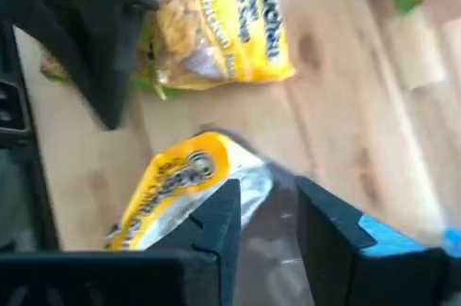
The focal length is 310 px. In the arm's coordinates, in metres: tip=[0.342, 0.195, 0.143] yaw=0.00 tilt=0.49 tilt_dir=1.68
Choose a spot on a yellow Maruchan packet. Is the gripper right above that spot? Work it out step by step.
Yellow Maruchan packet: pixel (187, 173)
Spot straight below the gripper: (262, 182)
Offset right in the image ≈ -0.041 m
Offset up in the image ≈ 0.007 m
Image right, in the arm's axes = (cos(yaw), sin(yaw)) = (cos(0.00), sin(0.00)) = (1.000, 0.000)
Image up, in the arm's axes = (-sin(yaw), cos(yaw)) = (0.000, 1.000)
Move = offset right · image right + offset up · image up = -0.041 · (1.000, 0.000) + 0.007 · (0.000, 1.000) = (-0.041, 0.007) m
New position = tip + move = (0.342, 0.195) + (-0.041, 0.007) = (0.301, 0.202) m
Length of the move = √((-0.041)² + 0.007²) = 0.042 m
Lined up (within 0.02 m)? 0.042 ≥ 0.02, so no
